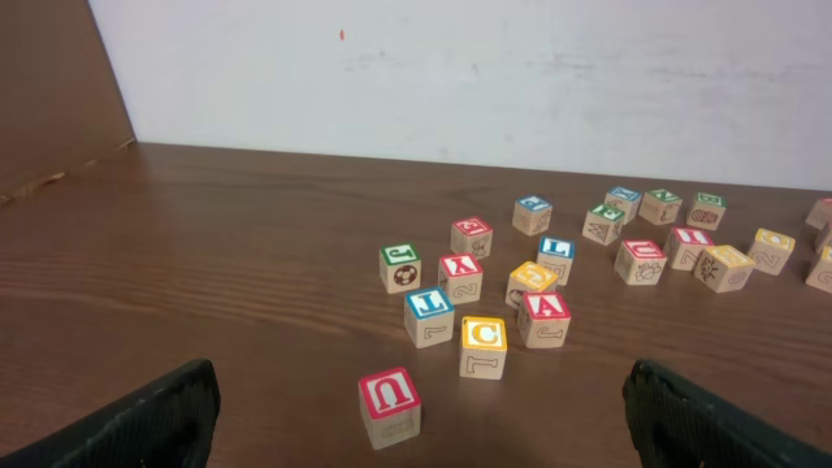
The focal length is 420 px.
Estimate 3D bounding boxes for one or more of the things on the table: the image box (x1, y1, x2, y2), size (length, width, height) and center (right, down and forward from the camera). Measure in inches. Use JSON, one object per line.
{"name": "red letter block", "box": [359, 368, 421, 450], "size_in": [1.3, 1.2, 1.2], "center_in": [-0.7, 4.2, 10.0]}
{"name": "yellow letter block", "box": [460, 316, 508, 380], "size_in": [1.1, 1.1, 1.2], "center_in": [1.8, 3.2, 11.7]}

